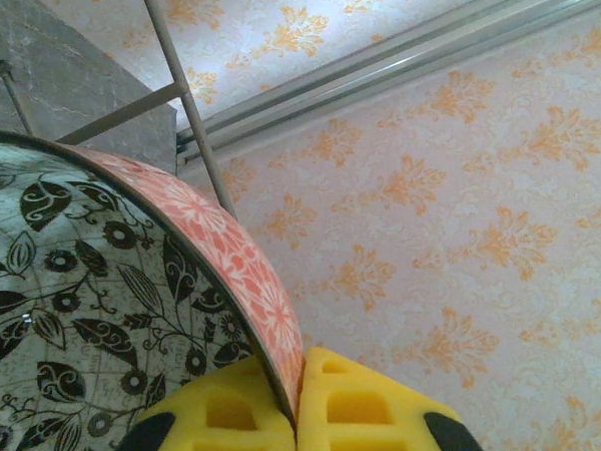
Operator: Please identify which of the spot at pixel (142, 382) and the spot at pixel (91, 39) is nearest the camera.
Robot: the spot at pixel (142, 382)
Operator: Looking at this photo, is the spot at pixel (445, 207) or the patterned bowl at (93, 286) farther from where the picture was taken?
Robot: the spot at pixel (445, 207)
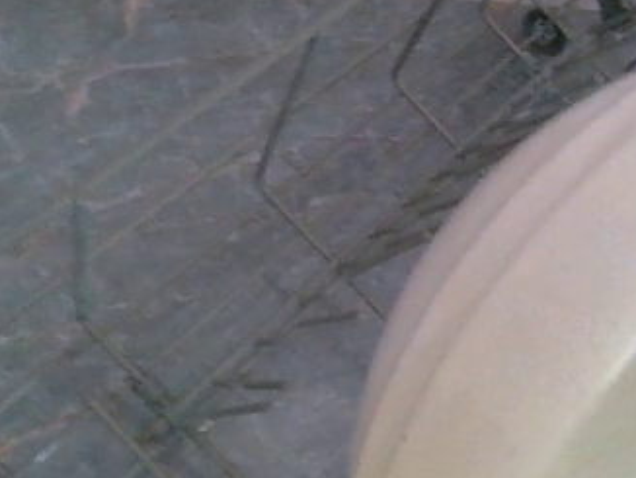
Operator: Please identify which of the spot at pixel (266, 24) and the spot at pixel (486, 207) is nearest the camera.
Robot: the spot at pixel (486, 207)
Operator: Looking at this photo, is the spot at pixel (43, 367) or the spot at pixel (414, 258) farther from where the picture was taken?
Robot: the spot at pixel (414, 258)
